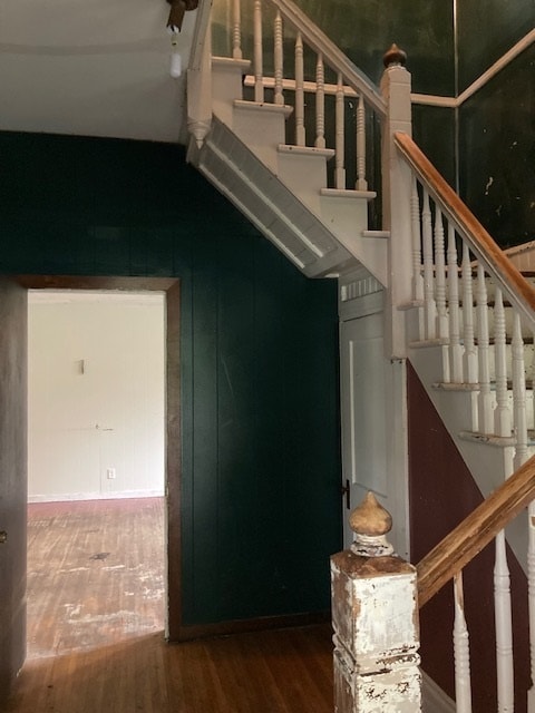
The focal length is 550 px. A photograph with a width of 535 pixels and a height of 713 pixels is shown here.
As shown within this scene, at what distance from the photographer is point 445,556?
45.1 inches

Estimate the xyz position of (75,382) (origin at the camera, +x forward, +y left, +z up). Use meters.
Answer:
(6.77, 2.37, -0.32)

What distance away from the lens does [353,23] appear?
11.7 feet

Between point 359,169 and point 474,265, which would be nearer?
point 359,169

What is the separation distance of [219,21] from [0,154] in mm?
1445

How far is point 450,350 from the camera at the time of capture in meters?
2.20

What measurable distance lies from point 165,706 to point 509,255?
2960 millimetres

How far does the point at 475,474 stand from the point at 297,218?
1.47 m

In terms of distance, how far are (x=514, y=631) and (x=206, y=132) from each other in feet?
7.42

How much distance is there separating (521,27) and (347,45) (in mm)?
1033

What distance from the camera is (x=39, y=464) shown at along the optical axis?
6.64 metres

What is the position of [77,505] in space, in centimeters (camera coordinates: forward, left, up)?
(654, 226, -177)

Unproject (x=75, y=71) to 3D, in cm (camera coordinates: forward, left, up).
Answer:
(223, 78, 116)

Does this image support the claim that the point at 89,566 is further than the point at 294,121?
Yes

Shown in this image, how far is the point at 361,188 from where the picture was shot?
2537 millimetres

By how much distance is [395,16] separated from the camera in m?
3.63

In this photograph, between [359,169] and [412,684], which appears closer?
[412,684]

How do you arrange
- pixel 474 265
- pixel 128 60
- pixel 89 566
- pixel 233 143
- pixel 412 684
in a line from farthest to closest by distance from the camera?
pixel 89 566 > pixel 474 265 > pixel 233 143 > pixel 128 60 > pixel 412 684

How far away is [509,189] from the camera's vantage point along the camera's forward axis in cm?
324

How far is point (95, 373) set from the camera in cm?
682

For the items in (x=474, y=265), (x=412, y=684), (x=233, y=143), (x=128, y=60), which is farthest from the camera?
(x=474, y=265)

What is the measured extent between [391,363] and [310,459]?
0.86 m

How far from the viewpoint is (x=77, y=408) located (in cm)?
677
